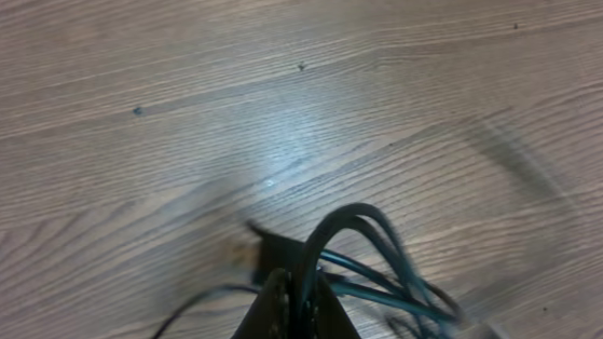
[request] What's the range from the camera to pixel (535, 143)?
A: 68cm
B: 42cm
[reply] B
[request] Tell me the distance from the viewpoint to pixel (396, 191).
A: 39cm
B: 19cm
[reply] A
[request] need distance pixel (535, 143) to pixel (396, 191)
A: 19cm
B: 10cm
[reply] A
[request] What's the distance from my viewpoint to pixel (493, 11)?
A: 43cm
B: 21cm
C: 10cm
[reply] A
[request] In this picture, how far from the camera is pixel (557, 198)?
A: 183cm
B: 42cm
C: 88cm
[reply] B
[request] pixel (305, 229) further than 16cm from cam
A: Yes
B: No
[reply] A
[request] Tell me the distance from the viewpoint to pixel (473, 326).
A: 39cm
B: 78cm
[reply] A
